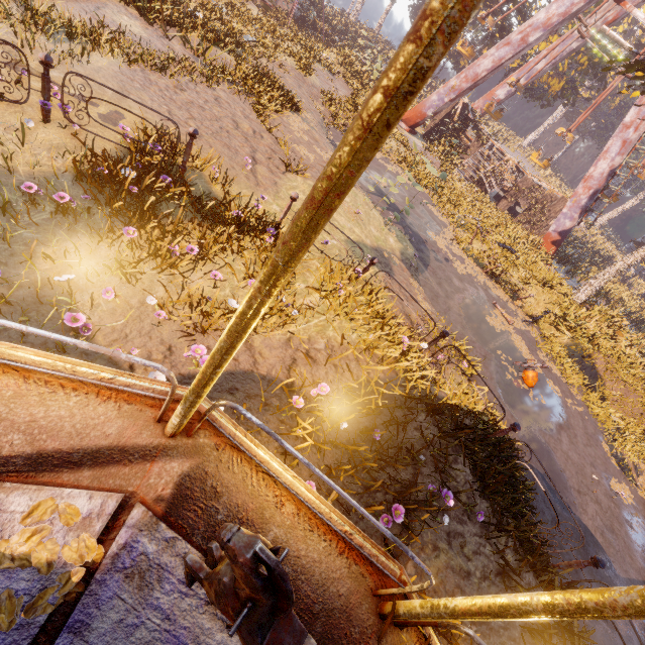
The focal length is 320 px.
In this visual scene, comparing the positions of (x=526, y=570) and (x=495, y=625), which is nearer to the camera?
(x=495, y=625)

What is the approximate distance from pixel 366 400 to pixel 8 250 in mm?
4861

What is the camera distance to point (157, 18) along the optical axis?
9.71 metres

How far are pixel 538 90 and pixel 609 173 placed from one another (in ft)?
80.9

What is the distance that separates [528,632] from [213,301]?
220 inches

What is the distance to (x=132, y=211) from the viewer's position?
4.62 metres

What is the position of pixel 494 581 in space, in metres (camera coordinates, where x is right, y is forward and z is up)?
(2.20, 4.12, -3.31)

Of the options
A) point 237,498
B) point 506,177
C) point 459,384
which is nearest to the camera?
point 237,498

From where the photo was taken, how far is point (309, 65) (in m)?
17.5

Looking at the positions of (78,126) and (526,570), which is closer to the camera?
(526,570)

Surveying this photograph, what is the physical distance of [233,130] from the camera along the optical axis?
8512 millimetres

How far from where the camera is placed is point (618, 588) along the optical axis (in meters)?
1.32

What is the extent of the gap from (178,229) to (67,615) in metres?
4.55

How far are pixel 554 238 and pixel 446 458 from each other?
24.7m

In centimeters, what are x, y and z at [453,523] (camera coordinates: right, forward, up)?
(178, 436, -271)

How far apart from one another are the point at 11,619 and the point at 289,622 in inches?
48.2

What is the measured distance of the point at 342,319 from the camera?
5.37 m

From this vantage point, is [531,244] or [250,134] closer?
[250,134]

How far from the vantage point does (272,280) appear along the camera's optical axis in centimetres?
116

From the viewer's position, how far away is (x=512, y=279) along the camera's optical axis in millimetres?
15670

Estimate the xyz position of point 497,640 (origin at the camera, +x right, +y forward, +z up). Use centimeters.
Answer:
(199, 366, -361)

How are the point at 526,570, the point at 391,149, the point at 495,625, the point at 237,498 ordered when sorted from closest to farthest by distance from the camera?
the point at 237,498 → the point at 495,625 → the point at 526,570 → the point at 391,149

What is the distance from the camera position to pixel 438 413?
17.1 feet
